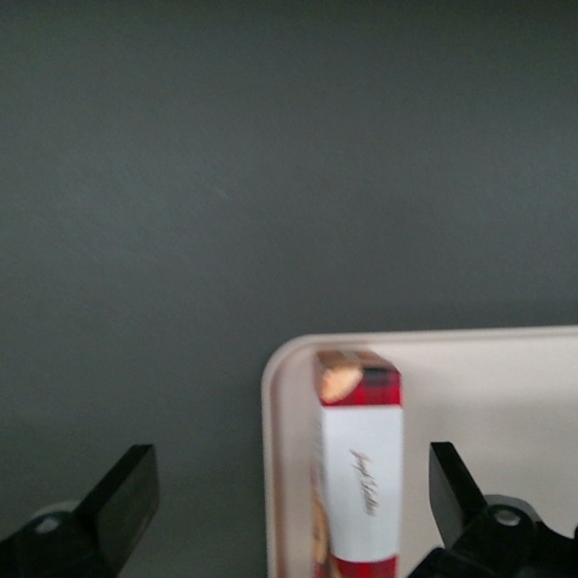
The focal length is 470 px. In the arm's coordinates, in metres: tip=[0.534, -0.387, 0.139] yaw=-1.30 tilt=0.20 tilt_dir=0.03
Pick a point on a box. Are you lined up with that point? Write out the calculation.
Box: pixel (359, 476)
Going straight down, the gripper lands at: (293, 385)
Gap right in the image ≈ 0.031 m
Gap up in the image ≈ -0.031 m
Image right, in the arm's axes = (cos(yaw), sin(yaw)) = (cos(-1.30), sin(-1.30)) = (0.267, -0.964)
Image up, in the arm's axes = (-sin(yaw), cos(yaw)) = (0.964, 0.267)
Move = gap right · image right + gap up · image up = 0.031 · (0.267, -0.964) + (-0.031) · (0.964, 0.267) = (-0.022, -0.038) m
Target = tip + move = (0.534, -0.387) + (-0.022, -0.038) = (0.512, -0.425) m
Length of the move = √((-0.022)² + (-0.038)²) = 0.044 m
Lined up (within 0.02 m)? 0.044 ≥ 0.02, so no
